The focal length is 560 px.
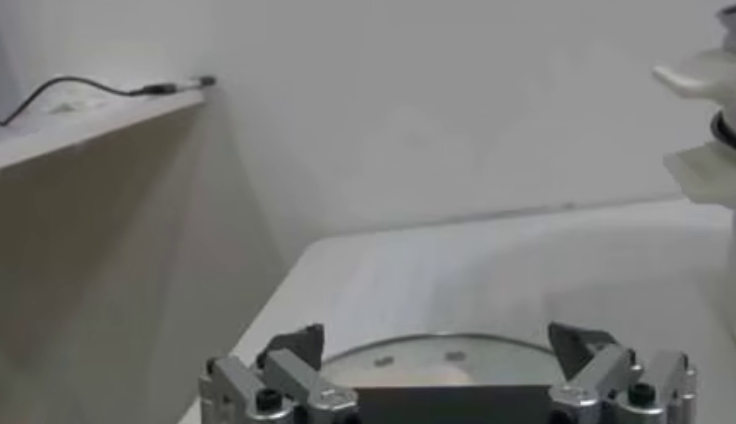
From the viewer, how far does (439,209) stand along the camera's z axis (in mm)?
732

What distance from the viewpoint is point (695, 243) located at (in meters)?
0.537

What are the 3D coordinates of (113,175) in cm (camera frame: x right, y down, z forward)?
(-36.2, -5.3, 82.4)

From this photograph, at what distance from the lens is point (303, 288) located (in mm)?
613

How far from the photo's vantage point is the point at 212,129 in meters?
0.762

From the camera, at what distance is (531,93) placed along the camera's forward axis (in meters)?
0.647

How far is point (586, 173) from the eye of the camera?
2.195 feet

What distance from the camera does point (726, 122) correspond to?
12.94 inches

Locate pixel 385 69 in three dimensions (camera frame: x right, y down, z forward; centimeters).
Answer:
(2.2, -17.3, 67.8)

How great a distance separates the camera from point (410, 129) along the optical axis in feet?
2.293

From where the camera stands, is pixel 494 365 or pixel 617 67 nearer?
pixel 494 365

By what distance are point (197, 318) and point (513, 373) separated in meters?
0.616

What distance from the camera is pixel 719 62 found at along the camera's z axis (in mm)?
289

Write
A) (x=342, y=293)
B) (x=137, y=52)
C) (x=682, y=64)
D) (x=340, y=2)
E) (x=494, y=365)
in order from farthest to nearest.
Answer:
(x=137, y=52), (x=340, y=2), (x=342, y=293), (x=494, y=365), (x=682, y=64)

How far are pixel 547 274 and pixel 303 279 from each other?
10.41 inches

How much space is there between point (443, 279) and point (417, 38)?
28.5 cm

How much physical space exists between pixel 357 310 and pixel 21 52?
61.1cm

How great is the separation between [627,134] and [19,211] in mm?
877

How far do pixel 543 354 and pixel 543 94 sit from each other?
346 mm

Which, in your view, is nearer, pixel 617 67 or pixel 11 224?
pixel 617 67

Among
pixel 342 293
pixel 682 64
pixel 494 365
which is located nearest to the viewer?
pixel 682 64

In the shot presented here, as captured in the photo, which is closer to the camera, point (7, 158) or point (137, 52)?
point (7, 158)

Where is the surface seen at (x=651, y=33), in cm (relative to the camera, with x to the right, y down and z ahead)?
(31.1, -19.6, 59.0)
